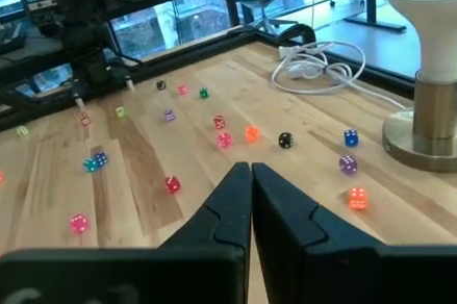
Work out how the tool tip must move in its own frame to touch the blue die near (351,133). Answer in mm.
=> 136 to the right, 98 down and 258 forward
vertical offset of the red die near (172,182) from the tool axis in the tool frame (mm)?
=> 152 down
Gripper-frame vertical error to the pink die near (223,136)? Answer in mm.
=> 127 down
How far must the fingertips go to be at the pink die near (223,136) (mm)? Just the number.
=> 338
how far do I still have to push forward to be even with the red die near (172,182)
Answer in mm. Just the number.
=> 240
